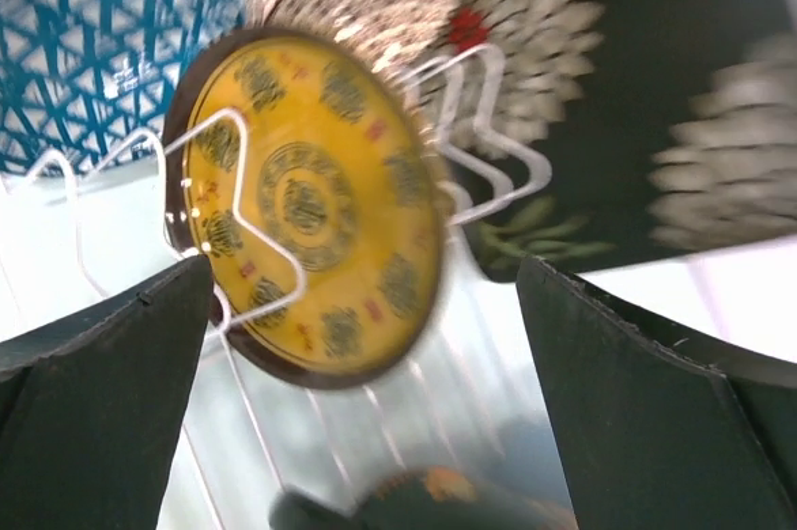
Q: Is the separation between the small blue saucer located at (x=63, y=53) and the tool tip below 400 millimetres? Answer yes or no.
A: Yes
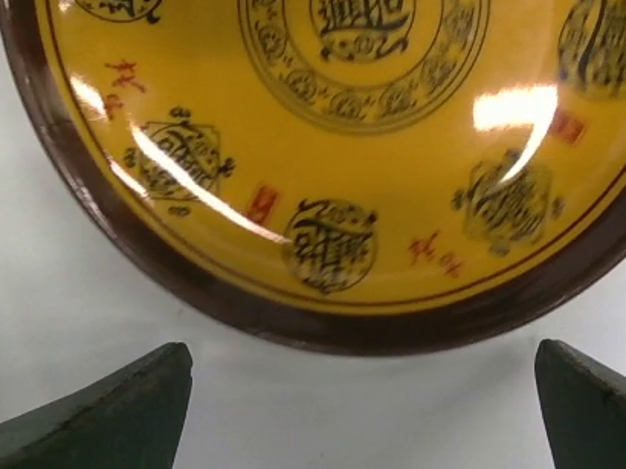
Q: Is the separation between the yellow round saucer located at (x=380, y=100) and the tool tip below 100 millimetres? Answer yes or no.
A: Yes
